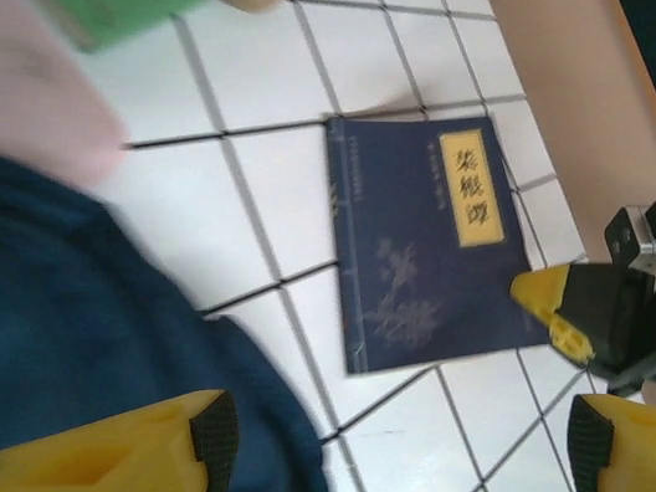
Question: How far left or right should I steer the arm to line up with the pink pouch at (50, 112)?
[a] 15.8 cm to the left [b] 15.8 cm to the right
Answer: a

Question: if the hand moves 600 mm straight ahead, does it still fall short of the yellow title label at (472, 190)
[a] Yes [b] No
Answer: b

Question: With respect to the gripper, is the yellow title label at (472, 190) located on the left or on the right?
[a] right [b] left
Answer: a

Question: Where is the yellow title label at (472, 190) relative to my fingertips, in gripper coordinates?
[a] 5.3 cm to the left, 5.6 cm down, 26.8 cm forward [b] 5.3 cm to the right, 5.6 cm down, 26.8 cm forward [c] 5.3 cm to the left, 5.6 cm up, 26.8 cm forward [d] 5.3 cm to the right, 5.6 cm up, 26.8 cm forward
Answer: b

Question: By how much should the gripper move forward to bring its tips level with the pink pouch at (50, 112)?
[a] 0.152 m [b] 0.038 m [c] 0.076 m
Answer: a

